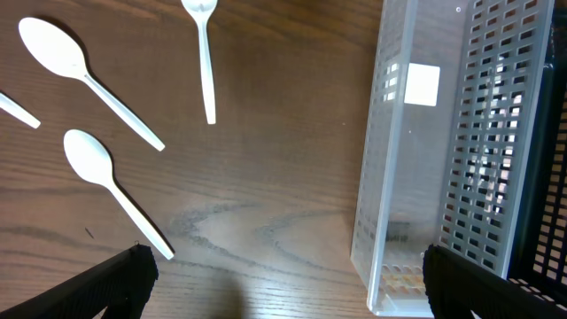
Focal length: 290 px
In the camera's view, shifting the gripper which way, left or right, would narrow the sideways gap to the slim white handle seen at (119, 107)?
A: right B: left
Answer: B
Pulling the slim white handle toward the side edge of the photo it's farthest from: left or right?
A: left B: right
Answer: B
